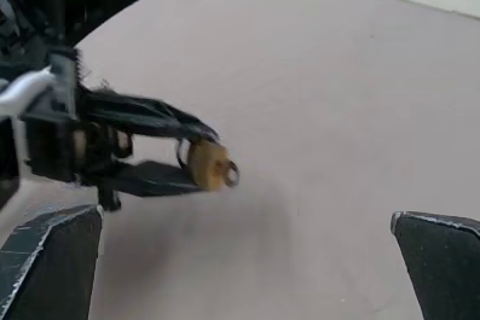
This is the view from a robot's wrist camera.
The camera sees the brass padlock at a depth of 10 in.
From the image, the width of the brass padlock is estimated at 1 in.
